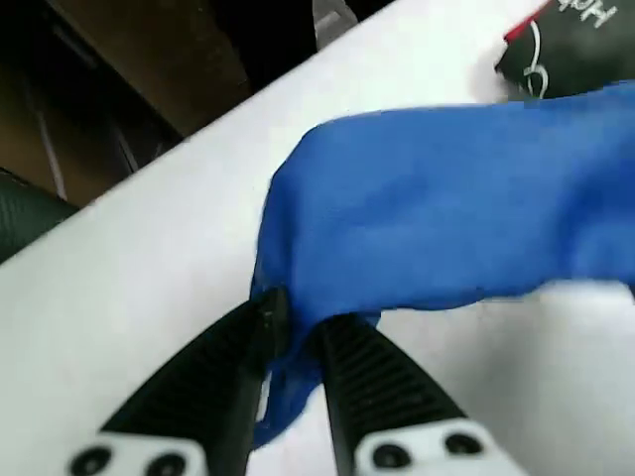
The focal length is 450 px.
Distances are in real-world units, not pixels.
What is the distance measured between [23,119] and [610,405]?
1.599 meters

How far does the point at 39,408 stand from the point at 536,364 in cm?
44.6

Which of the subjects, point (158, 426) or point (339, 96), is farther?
point (339, 96)

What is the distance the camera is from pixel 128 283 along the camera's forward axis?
464mm

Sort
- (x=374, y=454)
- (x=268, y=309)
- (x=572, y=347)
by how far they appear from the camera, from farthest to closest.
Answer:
(x=572, y=347)
(x=268, y=309)
(x=374, y=454)

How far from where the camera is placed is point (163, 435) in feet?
0.262

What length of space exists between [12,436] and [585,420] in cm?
49.6

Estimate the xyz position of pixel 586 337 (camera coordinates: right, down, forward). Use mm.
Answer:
(196, 73, 326)

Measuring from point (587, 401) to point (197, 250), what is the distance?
0.355 metres

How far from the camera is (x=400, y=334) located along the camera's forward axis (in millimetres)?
363

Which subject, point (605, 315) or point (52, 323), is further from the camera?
point (52, 323)

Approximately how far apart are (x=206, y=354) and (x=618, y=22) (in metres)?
0.403

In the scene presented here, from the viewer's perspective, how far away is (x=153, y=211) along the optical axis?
0.496 m

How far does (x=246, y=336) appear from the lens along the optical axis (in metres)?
0.110

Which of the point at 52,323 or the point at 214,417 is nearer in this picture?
the point at 214,417

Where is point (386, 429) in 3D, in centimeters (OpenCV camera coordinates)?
(1.3, 3.5, 8.2)

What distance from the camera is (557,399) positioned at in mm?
316

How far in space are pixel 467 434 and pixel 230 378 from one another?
48mm

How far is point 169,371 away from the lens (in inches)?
3.79

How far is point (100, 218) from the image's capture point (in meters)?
0.515

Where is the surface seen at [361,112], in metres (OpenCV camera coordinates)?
(0.047, -0.131, 0.471)

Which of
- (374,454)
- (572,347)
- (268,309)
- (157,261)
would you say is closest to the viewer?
(374,454)

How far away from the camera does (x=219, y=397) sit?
90 mm
